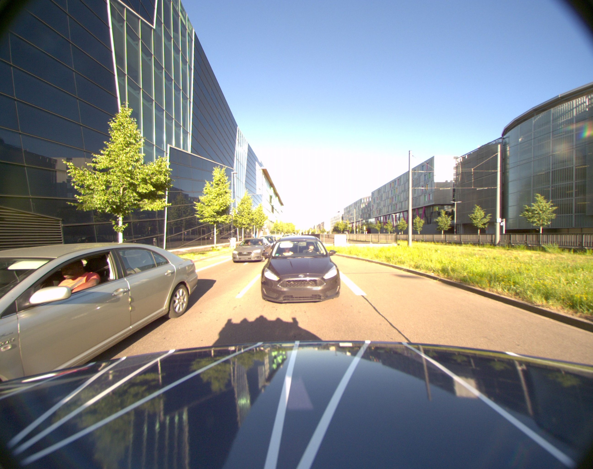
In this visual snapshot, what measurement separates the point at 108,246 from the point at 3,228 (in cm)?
463

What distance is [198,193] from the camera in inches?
974

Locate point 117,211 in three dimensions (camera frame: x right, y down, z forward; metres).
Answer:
(-7.29, -1.03, 8.43)

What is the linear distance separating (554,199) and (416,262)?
4839 cm

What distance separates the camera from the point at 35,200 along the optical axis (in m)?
9.37

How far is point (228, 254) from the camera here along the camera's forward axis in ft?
58.9

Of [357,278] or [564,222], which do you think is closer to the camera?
[357,278]

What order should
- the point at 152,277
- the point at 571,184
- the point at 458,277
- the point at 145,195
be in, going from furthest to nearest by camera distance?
1. the point at 571,184
2. the point at 145,195
3. the point at 458,277
4. the point at 152,277

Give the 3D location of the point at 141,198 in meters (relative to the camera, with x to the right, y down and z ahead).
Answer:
(-7.31, -1.77, 9.73)

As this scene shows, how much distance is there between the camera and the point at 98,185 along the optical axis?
7751 mm

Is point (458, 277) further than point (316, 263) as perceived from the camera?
Yes

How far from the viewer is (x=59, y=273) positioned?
2.25m

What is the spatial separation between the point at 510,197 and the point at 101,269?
64.5 meters

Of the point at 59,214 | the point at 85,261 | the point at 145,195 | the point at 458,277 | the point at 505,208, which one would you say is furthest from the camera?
the point at 505,208

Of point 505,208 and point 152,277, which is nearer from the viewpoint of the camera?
point 152,277

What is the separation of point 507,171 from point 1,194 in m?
70.1

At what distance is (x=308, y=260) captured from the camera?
17.9ft

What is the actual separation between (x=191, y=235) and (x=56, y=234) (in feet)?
41.7

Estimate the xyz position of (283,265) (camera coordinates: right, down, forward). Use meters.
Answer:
(-0.33, 0.66, 4.77)

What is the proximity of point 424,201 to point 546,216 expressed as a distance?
157ft

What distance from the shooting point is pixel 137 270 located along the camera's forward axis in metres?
3.26

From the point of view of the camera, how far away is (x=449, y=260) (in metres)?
10.7

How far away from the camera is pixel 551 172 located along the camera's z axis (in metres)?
36.8
